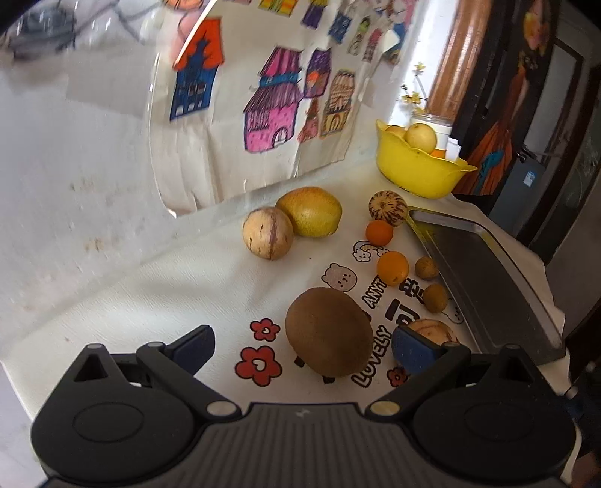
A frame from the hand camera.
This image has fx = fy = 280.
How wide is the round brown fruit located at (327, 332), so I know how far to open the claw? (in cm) roughly 6.3 cm
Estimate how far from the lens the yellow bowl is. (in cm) 44.1 cm or so.
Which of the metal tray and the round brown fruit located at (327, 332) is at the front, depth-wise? The round brown fruit, I think.
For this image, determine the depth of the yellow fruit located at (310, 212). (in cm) I'd say 27.4 cm.
